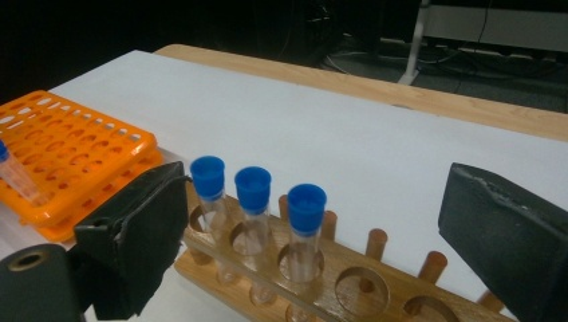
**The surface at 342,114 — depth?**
Depth: 14.8 in.

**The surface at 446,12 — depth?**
Depth: 54.8 in.

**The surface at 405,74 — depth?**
Depth: 63.5 in.

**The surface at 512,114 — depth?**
Depth: 14.9 in.

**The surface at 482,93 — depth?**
Depth: 59.0 in.

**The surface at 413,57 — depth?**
Depth: 61.0 in.

